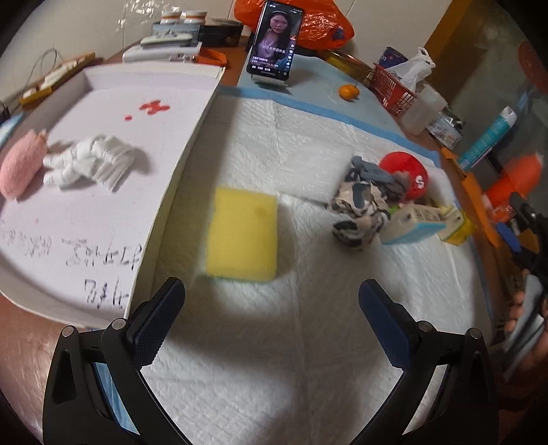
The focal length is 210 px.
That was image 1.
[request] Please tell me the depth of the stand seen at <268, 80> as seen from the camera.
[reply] about 0.297 metres
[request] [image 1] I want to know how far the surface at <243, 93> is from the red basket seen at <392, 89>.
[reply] about 0.442 metres
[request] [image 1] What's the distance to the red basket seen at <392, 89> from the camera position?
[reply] about 0.422 metres
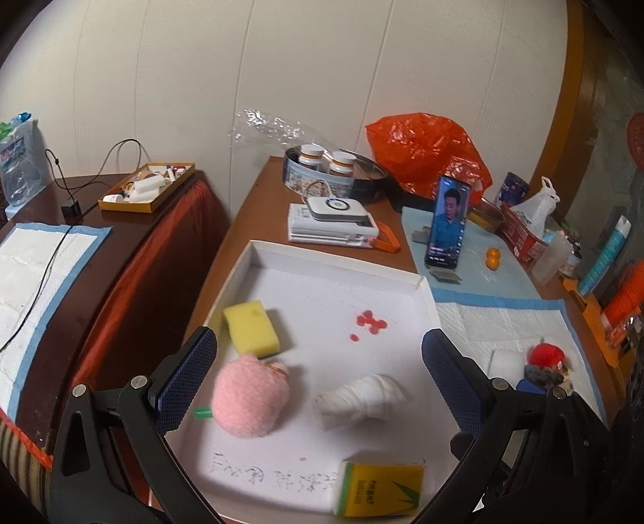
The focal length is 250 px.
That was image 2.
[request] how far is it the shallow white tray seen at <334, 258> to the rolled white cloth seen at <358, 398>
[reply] about 0.188 metres
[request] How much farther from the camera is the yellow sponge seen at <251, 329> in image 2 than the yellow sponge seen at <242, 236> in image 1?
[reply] 0.105 metres
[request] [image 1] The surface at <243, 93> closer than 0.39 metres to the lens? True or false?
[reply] true
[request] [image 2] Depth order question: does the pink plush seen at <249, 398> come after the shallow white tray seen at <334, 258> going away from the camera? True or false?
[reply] false
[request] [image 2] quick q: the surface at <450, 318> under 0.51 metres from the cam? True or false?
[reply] true
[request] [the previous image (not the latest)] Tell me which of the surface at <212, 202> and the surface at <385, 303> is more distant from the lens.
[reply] the surface at <212, 202>
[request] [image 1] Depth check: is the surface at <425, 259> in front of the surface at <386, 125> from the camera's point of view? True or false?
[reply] true
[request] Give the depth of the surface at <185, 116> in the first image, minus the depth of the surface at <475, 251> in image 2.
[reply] -0.316 metres
